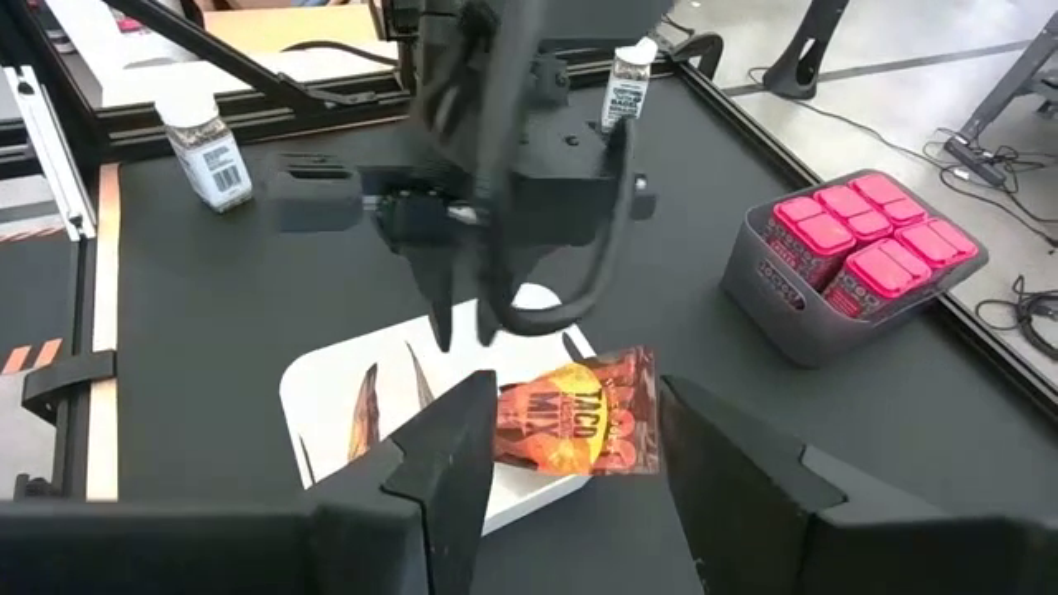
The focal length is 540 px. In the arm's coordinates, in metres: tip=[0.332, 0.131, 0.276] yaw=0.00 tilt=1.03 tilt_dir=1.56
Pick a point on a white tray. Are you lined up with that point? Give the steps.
White tray: pixel (321, 380)
Where the gripper would land, going straight down: below the image
Gap right in the image ≈ -0.142 m
Gap up in the image ≈ 0.117 m
Image right, in the arm's axes = (cos(yaw), sin(yaw)) = (cos(0.00), sin(0.00)) = (1.000, 0.000)
Image up, in the arm's axes = (-sin(yaw), cos(yaw)) = (0.000, 1.000)
Move = gap right · image right + gap up · image up = -0.142 · (1.000, 0.000) + 0.117 · (0.000, 1.000) = (-0.142, 0.117) m
Goal = tip + move = (0.332, 0.131) + (-0.142, 0.117) = (0.190, 0.248) m
Distance to move = √((-0.142)² + 0.117²) = 0.184 m
Lined up (within 0.02 m)? 0.184 ≥ 0.02, so no
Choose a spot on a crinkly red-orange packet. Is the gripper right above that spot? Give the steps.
Crinkly red-orange packet: pixel (579, 415)
Where the gripper would land, going straight down: below the image
Gap right in the image ≈ 0.024 m
Gap up in the image ≈ 0.104 m
Image right, in the arm's axes = (cos(yaw), sin(yaw)) = (cos(0.00), sin(0.00)) = (1.000, 0.000)
Image up, in the arm's axes = (-sin(yaw), cos(yaw)) = (0.000, 1.000)
Move = gap right · image right + gap up · image up = 0.024 · (1.000, 0.000) + 0.104 · (0.000, 1.000) = (0.024, 0.104) m
Goal = tip + move = (0.332, 0.131) + (0.024, 0.104) = (0.356, 0.235) m
Distance to move = √(0.024² + 0.104²) = 0.107 m
Lined up (within 0.02 m)? 0.107 ≥ 0.02, so no
